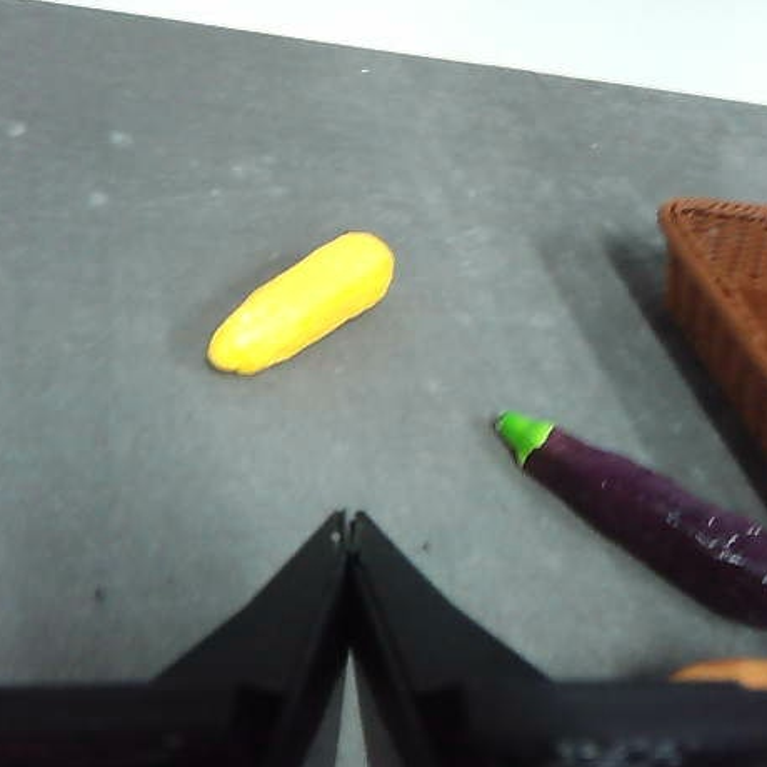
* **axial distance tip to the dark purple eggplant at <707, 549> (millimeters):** 190
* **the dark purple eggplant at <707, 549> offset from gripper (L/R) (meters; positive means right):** +0.17
